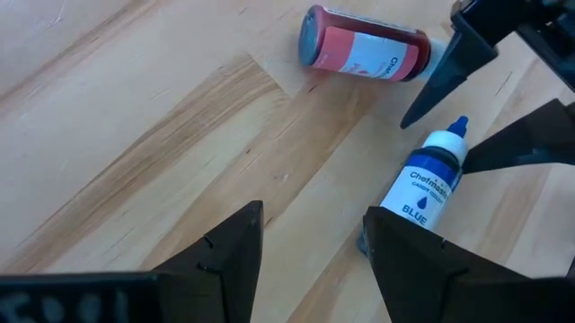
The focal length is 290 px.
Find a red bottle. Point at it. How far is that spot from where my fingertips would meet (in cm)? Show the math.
Where the fingertips would meet: pixel (316, 215), depth ≈ 11.0 cm
Red bottle: pixel (364, 56), depth ≈ 17.1 cm
Forward = object depth − fingertip depth = 17.1 − 11.0 = 6.1 cm
Right of the fingertips ≈ 3.4 cm
Down from the fingertips ≈ -8.2 cm
Total distance = √(forward² + right² + down²) = √(6.1² + 3.4² + (-8.2)²) = 10.8 cm
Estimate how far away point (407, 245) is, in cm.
7.6
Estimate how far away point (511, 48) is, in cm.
26.0
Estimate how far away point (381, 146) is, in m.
0.20
